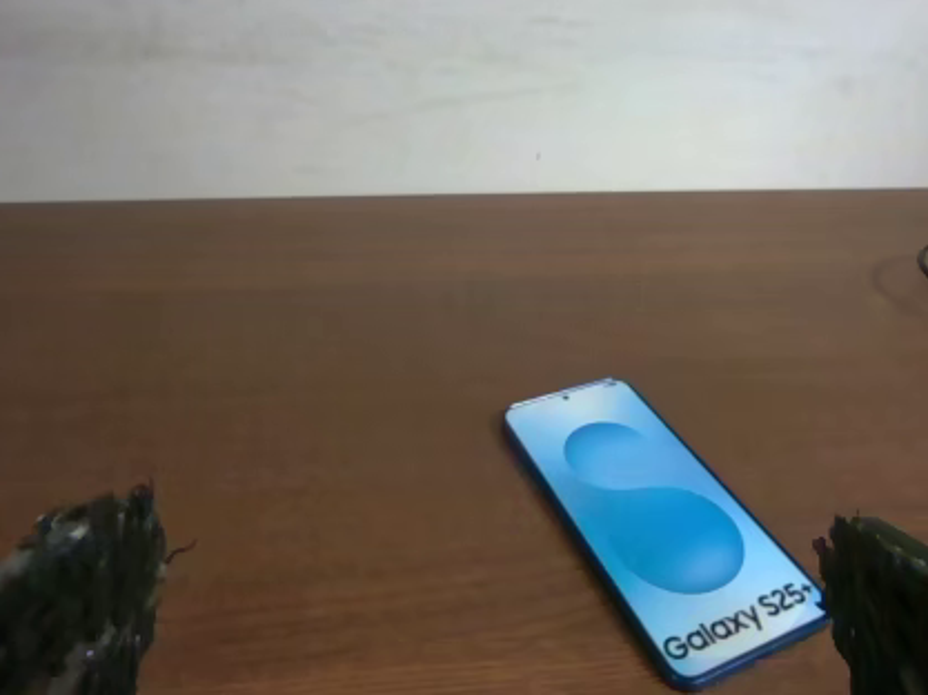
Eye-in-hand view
(1) Lateral shift needed to align the end effector with the phone at <715, 593>? A rough figure will do. Use a full sentence.
Solution: Measured sideways from the fingers, the position of the phone at <715, 593> is 0.08m right.
(2) Would the phone at <715, 593> remain out ahead of the end effector after it moves 0.05m forward?
Solution: Yes
